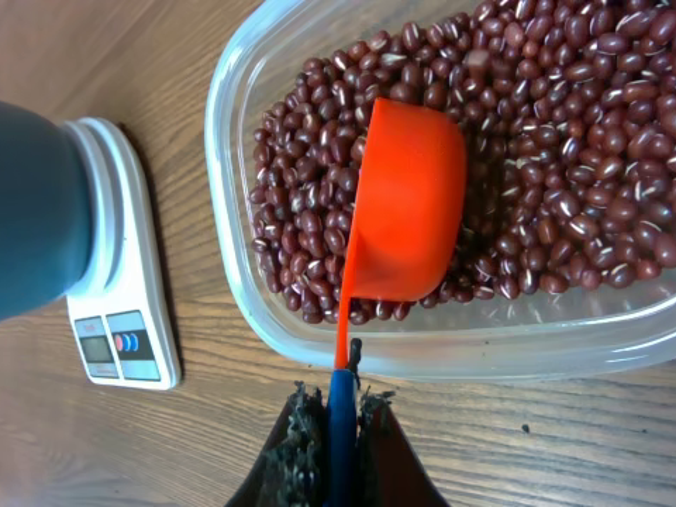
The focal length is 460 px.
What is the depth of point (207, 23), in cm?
28.7
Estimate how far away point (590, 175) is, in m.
0.12
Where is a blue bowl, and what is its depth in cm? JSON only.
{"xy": [7, 166], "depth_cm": 27.1}
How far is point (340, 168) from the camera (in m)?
0.15
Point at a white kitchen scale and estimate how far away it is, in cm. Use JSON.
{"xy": [117, 297], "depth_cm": 34.8}
